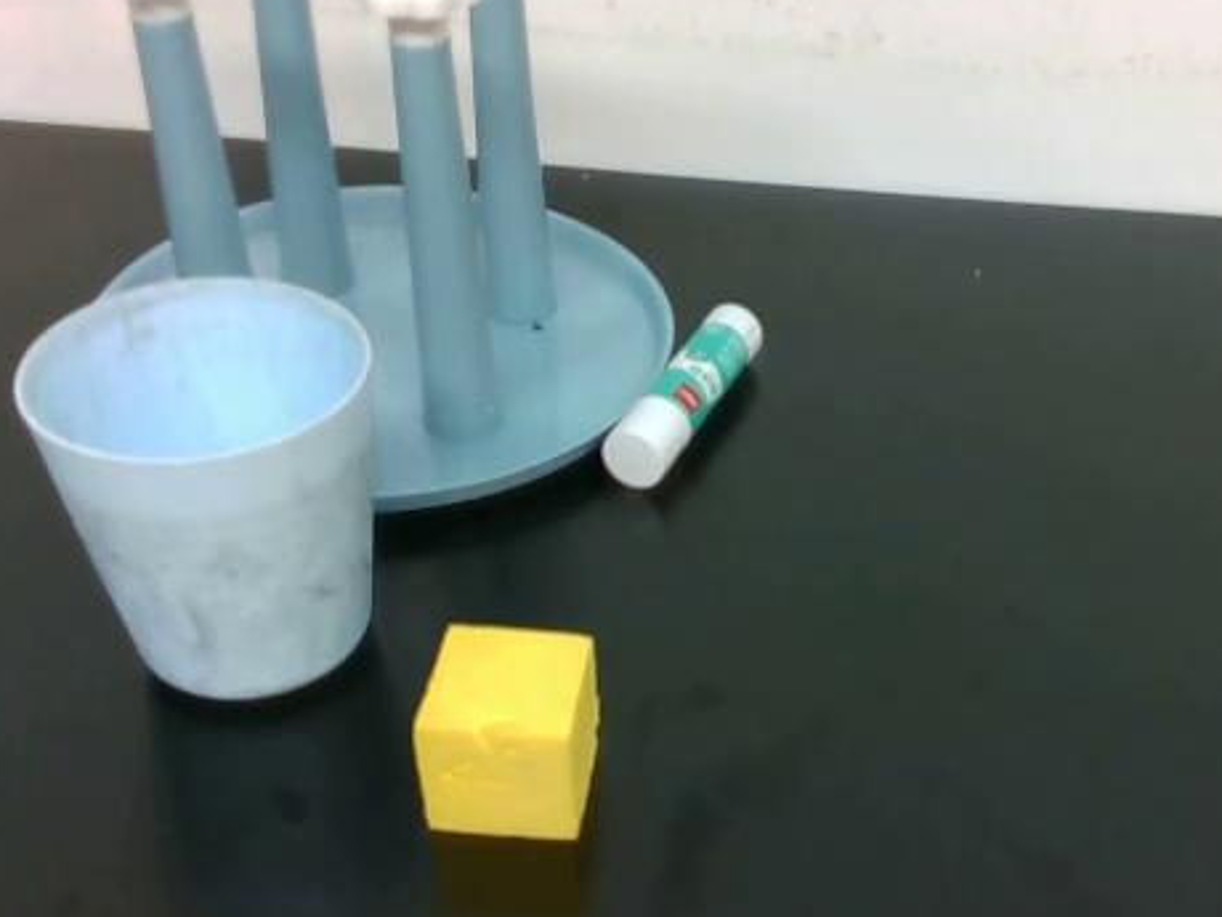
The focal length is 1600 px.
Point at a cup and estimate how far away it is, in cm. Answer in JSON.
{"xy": [203, 490], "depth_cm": 34.3}
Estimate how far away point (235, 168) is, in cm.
59.5
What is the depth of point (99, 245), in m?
0.546
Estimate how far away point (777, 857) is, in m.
0.362
